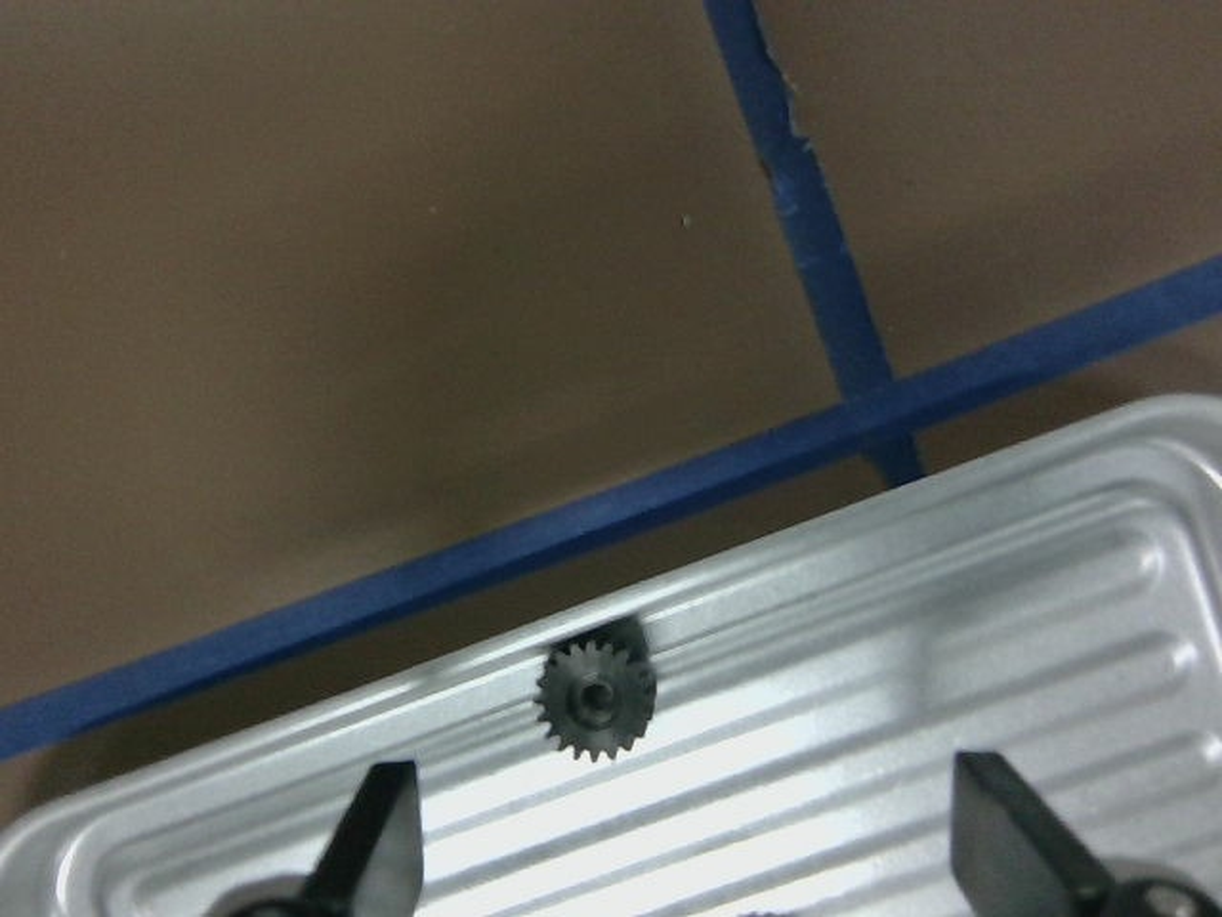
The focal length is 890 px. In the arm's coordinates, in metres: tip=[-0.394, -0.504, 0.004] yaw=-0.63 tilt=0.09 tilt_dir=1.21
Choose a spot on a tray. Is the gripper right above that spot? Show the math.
Tray: pixel (1072, 469)
Where the gripper would land: (677, 758)
Error right in the picture ≈ 0.072 m
Error up in the picture ≈ 0.055 m
Picture right, in the arm's axes = (cos(yaw), sin(yaw)) = (cos(-0.63), sin(-0.63)) = (0.808, -0.589)
Picture up, in the arm's axes = (-sin(yaw), cos(yaw)) = (0.589, 0.808)
Move = error right × picture right + error up × picture up = 0.072 × (0.808, -0.589) + 0.055 × (0.589, 0.808) = (0.091, 0.002) m
Target = tip + move = (-0.394, -0.504) + (0.091, 0.002) = (-0.303, -0.502) m
Distance to move = √(0.091² + 0.002²) = 0.091 m
Lined up (within 0.02 m)? 0.091 ≥ 0.02, so no
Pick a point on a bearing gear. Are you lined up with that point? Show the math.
Bearing gear: pixel (592, 698)
Where the gripper would land: (677, 758)
Error right in the picture ≈ -0.016 m
Error up in the picture ≈ 0.013 m
Picture right, in the arm's axes = (cos(yaw), sin(yaw)) = (cos(-0.63), sin(-0.63)) = (0.808, -0.589)
Picture up, in the arm's axes = (-sin(yaw), cos(yaw)) = (0.589, 0.808)
Move = error right × picture right + error up × picture up = -0.016 × (0.808, -0.589) + 0.013 × (0.589, 0.808) = (-0.005, 0.020) m
Target = tip + move = (-0.394, -0.504) + (-0.005, 0.020) = (-0.399, -0.484) m
Distance to move = √((-0.005)² + 0.020²) = 0.021 m
Lined up (within 0.02 m)? 0.021 ≥ 0.02, so no
